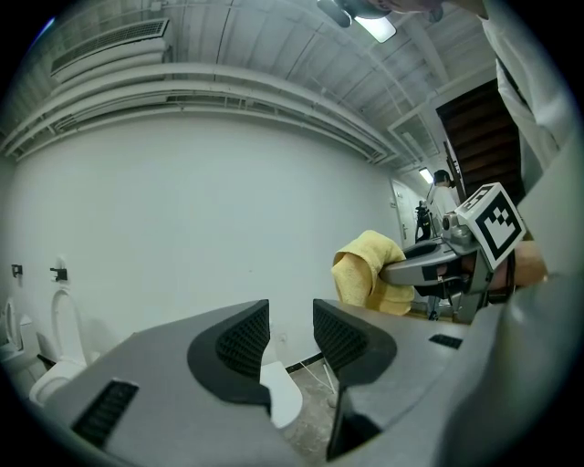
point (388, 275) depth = 15.4 centimeters
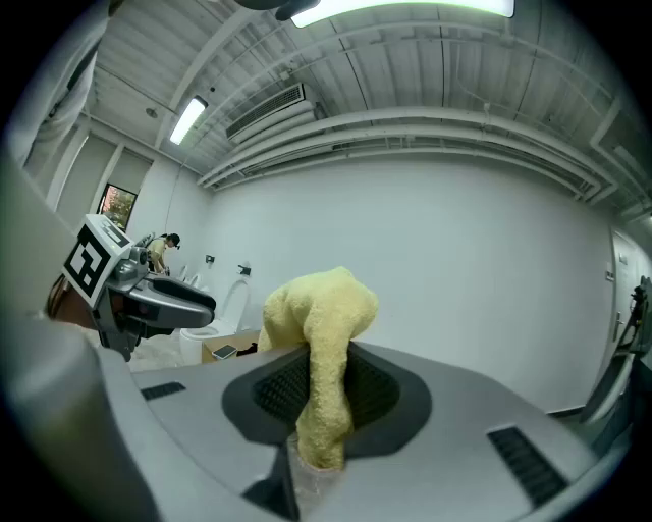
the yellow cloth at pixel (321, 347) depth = 8.5 centimeters
